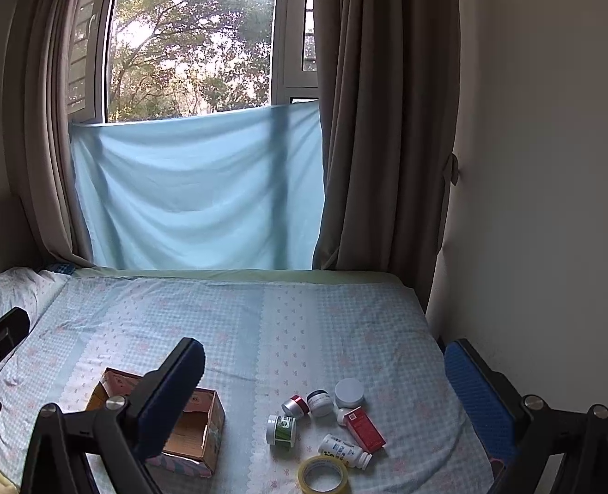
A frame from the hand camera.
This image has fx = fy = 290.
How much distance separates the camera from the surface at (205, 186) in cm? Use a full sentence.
The range from the camera to the surface at (205, 186) is 117.1 cm.
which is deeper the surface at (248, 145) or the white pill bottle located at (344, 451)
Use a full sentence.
From the camera's viewpoint, the farther of the surface at (248, 145) and the white pill bottle located at (344, 451) is the surface at (248, 145).
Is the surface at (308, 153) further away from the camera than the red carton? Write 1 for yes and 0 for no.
1
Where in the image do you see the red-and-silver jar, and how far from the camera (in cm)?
(295, 405), 55.2 cm
